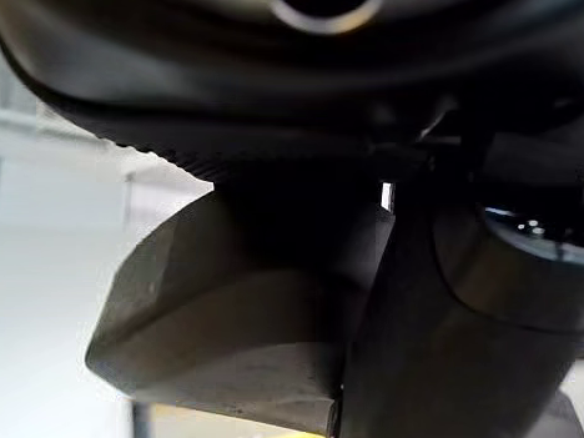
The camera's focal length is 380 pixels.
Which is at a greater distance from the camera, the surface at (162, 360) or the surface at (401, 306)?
surface at (162, 360)
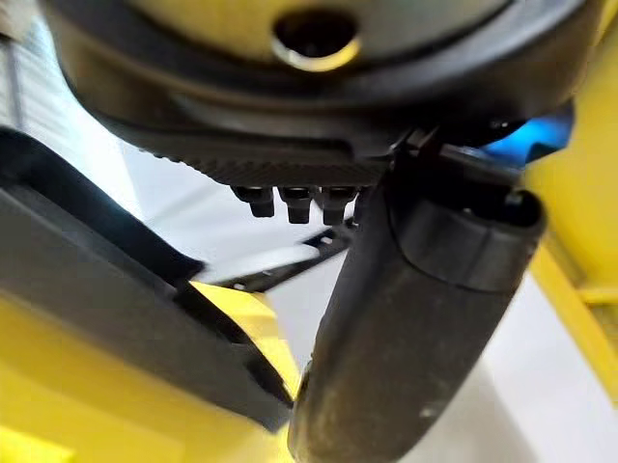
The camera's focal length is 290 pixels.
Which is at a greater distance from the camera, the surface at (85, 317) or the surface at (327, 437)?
surface at (85, 317)
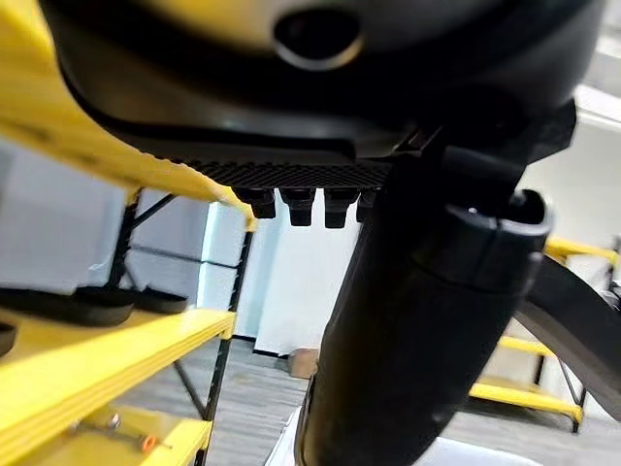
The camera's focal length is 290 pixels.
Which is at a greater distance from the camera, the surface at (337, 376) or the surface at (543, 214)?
surface at (337, 376)
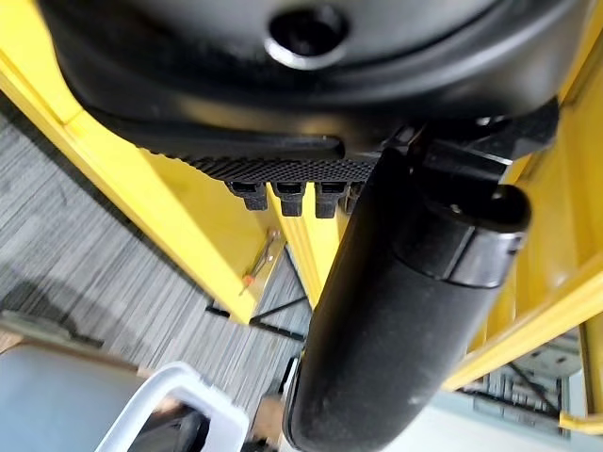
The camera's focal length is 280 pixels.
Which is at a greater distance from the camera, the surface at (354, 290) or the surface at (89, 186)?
surface at (89, 186)
